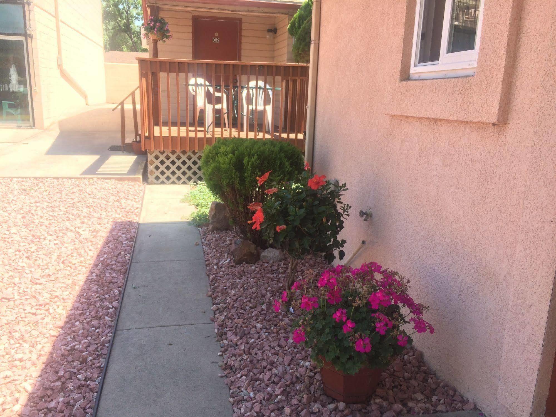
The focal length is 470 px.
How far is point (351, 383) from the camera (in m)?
2.518
